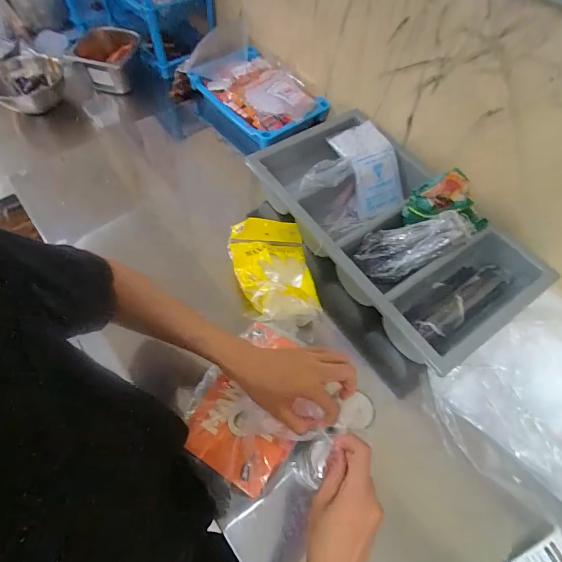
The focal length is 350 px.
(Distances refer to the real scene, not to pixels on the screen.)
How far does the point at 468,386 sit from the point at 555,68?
0.464 m

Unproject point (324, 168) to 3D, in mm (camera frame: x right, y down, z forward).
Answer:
(76, -199, 625)

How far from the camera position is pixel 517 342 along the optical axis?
580 millimetres

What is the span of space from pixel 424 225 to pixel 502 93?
0.224 meters

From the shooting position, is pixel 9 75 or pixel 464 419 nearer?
pixel 464 419

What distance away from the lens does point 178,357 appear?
727 millimetres

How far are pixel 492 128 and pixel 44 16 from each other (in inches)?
48.40

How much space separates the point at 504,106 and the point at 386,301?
353 mm

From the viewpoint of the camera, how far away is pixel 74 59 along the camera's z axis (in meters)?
0.874

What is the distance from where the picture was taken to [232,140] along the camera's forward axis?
86.5 centimetres

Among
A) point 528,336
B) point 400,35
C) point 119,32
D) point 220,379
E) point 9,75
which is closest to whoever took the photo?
point 220,379

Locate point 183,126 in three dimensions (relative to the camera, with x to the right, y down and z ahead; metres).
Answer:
(-0.272, -0.429, 0.969)

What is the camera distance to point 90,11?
98.9 centimetres

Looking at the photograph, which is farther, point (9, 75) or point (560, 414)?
point (9, 75)

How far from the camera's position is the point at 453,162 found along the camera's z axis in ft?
2.240

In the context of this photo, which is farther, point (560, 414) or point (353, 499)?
point (560, 414)

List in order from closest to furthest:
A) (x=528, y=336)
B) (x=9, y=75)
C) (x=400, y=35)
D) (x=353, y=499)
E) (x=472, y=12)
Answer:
(x=353, y=499) → (x=472, y=12) → (x=528, y=336) → (x=400, y=35) → (x=9, y=75)

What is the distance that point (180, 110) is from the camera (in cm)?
93.4

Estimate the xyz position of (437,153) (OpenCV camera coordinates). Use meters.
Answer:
(0.305, -0.250, 0.693)

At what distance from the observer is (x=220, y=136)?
0.898 metres

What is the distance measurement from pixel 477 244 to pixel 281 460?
1.542 ft

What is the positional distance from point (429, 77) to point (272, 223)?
0.364 m

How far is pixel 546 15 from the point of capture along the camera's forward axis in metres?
0.450
